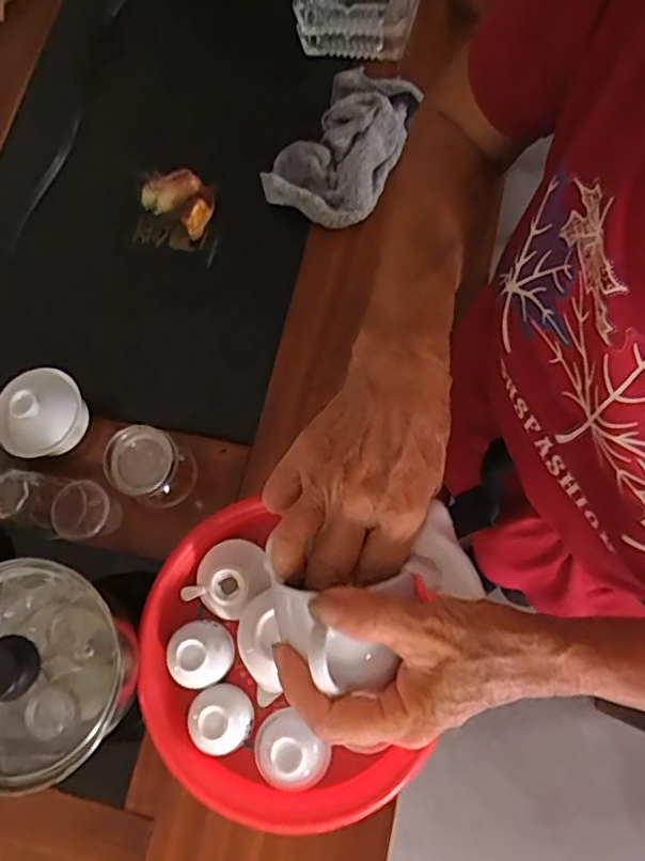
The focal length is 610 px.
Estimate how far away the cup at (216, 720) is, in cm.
50.3
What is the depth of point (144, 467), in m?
0.529
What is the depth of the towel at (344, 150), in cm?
62.7
